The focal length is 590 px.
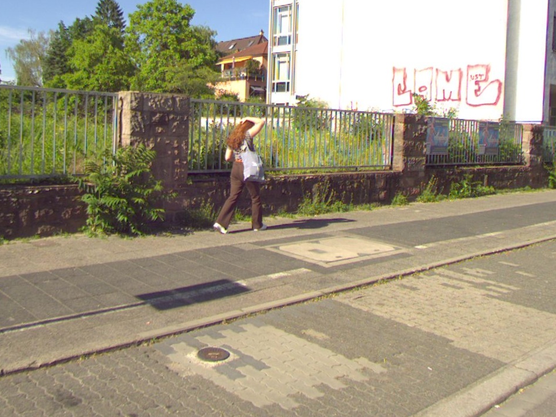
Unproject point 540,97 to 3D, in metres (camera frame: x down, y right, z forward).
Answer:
(-4.76, 11.39, 26.83)

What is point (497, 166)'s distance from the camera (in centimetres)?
1590

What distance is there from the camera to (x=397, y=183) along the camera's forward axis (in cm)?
1250

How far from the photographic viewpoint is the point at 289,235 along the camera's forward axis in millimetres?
7924

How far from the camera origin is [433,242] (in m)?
8.20

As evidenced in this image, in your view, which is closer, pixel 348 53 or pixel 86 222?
pixel 86 222

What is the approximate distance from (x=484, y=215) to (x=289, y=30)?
3670 cm

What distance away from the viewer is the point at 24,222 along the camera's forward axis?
6661mm

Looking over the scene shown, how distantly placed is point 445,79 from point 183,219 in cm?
2268

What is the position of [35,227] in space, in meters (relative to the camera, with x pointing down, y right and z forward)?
(0.23, -2.89, 6.75)

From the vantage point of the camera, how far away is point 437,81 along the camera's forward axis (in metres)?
28.5

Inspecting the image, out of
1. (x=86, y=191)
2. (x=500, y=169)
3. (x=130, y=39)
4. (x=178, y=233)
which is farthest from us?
(x=130, y=39)

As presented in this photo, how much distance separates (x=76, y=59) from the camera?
2422 inches

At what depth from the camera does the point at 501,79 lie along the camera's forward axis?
2638cm

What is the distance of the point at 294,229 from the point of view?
854 cm

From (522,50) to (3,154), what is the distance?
81.7 ft

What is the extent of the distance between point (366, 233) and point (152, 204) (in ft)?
9.99

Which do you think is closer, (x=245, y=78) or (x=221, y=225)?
(x=221, y=225)

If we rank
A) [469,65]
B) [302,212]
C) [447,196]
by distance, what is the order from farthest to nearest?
[469,65] → [447,196] → [302,212]

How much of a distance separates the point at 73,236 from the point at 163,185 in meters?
1.31

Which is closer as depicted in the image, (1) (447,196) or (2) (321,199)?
(2) (321,199)

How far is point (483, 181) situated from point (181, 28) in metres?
40.3

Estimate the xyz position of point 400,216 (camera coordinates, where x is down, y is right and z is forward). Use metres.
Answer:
(0.12, 2.08, 10.53)
